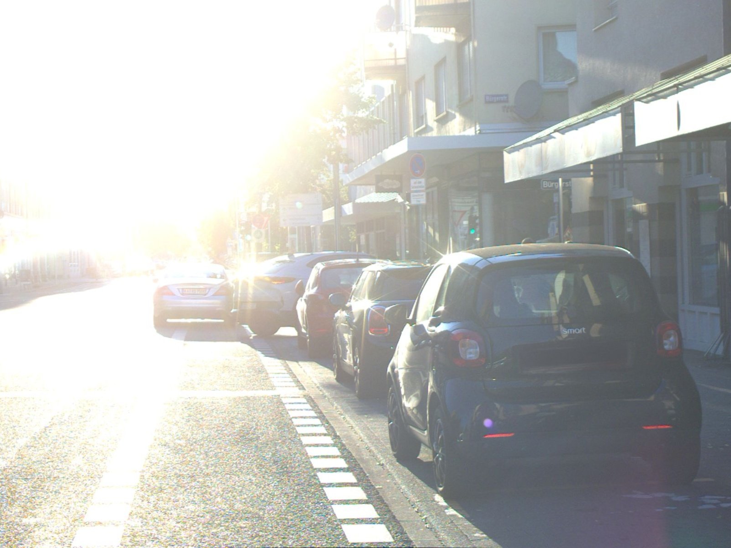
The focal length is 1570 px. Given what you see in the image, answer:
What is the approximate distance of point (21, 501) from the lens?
9876mm

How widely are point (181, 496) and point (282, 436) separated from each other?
337cm

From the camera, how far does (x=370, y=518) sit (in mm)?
9214

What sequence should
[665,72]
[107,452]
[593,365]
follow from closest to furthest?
[593,365] < [107,452] < [665,72]

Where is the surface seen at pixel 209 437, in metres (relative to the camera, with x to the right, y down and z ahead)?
(-1.33, 1.38, 13.28)

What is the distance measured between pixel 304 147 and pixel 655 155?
15.5 meters

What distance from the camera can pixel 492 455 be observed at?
31.0ft

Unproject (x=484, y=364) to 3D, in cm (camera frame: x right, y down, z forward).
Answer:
(73, 55, 956)

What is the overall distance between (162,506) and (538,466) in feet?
7.71

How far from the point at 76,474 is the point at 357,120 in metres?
26.0

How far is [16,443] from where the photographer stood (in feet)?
42.0

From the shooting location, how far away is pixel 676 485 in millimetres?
9859

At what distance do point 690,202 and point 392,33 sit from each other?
3485 cm

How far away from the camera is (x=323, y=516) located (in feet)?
31.0

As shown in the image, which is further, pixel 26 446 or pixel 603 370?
pixel 26 446

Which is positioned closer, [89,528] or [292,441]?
[89,528]

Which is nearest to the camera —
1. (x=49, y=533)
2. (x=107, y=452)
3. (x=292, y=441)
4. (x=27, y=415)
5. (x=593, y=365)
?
(x=49, y=533)

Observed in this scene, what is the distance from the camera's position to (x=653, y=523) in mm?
8835

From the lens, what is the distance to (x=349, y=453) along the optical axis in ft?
40.5

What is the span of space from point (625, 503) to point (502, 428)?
898mm

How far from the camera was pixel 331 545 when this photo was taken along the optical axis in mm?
8393

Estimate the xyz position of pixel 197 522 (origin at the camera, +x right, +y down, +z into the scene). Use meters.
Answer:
(-0.97, 1.43, 9.05)
